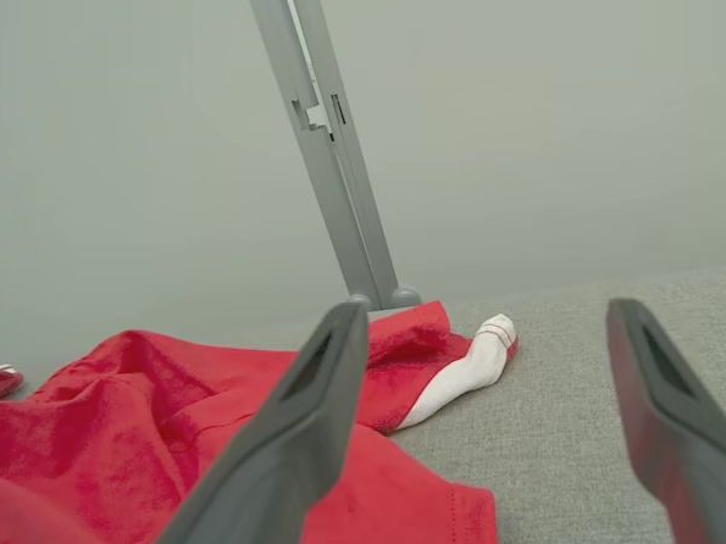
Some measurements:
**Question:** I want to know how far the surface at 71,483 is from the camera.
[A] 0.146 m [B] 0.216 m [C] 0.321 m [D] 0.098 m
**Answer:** [C] 0.321 m

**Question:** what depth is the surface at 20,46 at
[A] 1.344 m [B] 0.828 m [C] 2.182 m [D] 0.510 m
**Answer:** [B] 0.828 m

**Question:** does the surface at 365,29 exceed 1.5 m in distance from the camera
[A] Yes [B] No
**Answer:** [B] No

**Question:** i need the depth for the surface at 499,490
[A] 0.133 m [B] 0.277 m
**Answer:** [B] 0.277 m

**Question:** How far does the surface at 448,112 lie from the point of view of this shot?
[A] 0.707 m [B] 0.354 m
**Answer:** [A] 0.707 m

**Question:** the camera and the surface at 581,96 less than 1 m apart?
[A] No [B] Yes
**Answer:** [B] Yes

